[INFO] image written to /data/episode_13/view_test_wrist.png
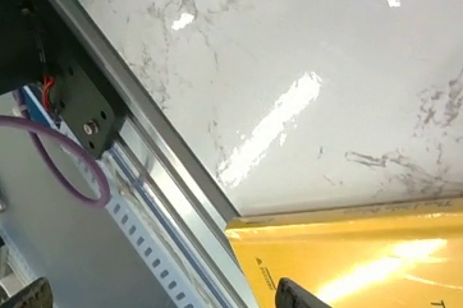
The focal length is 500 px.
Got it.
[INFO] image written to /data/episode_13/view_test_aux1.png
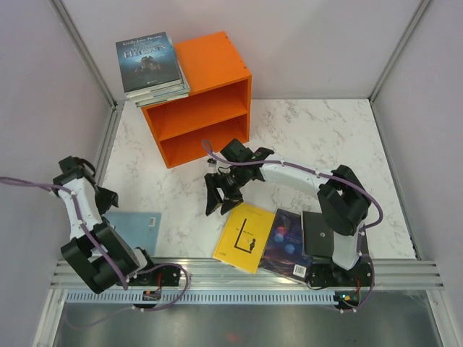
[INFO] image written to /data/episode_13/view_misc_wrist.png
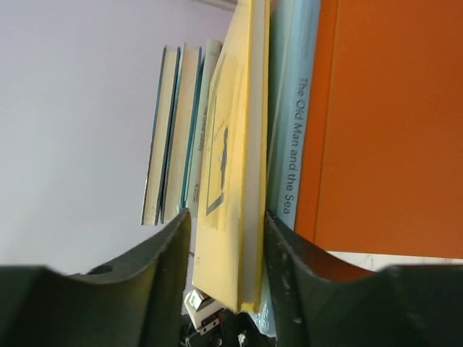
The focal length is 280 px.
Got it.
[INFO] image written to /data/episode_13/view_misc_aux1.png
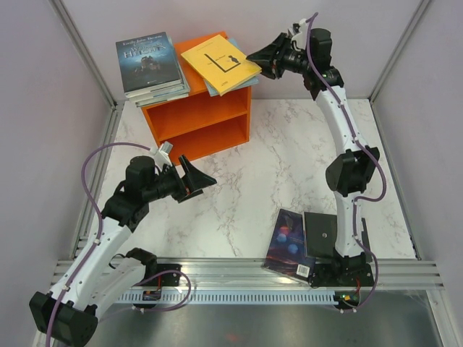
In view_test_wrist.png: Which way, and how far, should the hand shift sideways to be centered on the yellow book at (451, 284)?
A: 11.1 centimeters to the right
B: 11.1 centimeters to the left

A

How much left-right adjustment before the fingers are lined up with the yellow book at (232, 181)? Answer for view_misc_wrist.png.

0.3 centimeters to the right

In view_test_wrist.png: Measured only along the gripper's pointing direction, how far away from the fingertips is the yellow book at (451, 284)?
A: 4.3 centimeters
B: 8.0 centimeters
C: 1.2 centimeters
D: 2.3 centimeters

D

